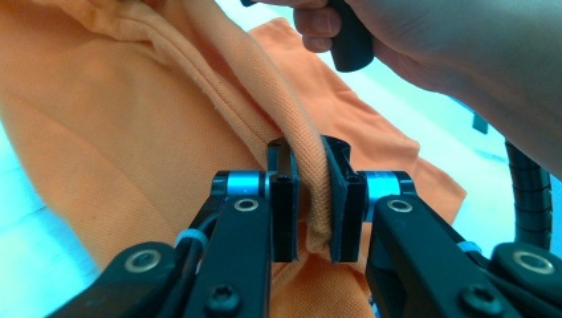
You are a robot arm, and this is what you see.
Which is more close to camera, the surface at (20, 175) or the surface at (339, 167)?
It's the surface at (339, 167).

Distance of the surface at (277, 208) from the lens? In mm, please.
Its depth is about 89 mm.

Farther one, the surface at (326, 164) or the surface at (48, 190)?
Farther: the surface at (48, 190)

